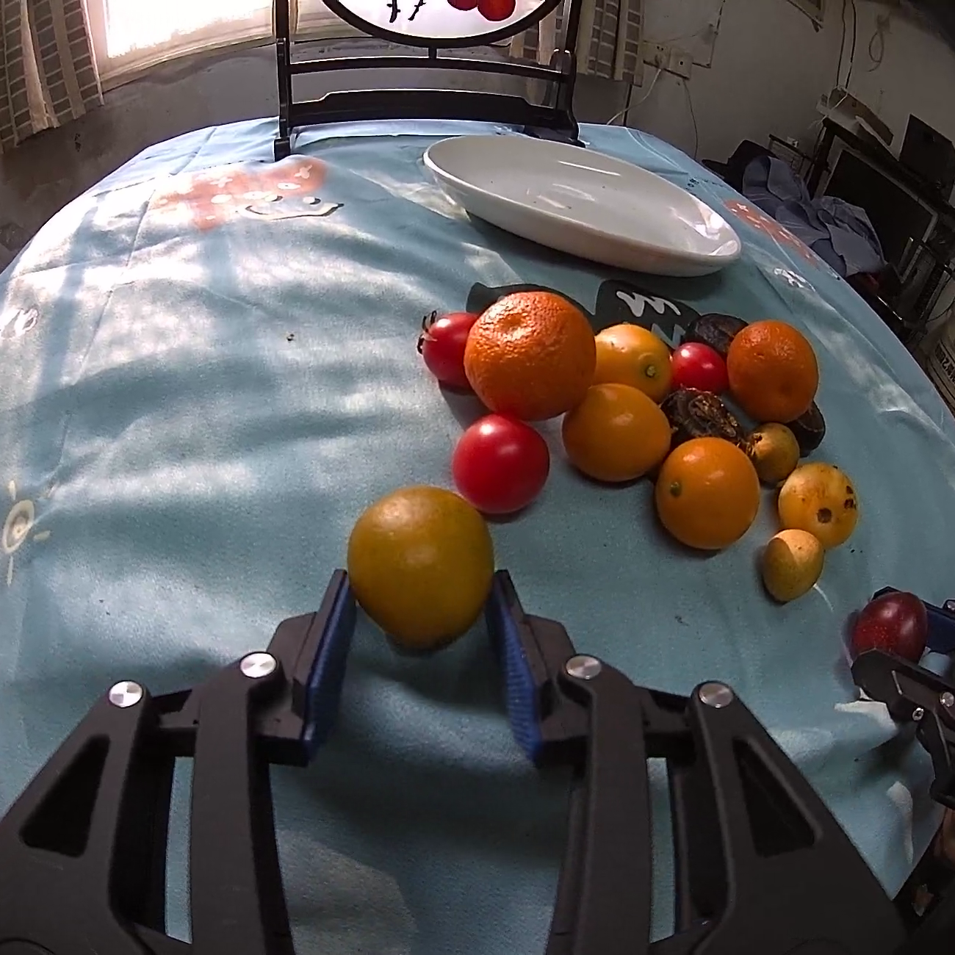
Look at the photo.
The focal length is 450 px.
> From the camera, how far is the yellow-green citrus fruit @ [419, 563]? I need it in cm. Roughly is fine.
10 centimetres.
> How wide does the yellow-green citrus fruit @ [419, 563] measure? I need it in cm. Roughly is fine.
4 centimetres.
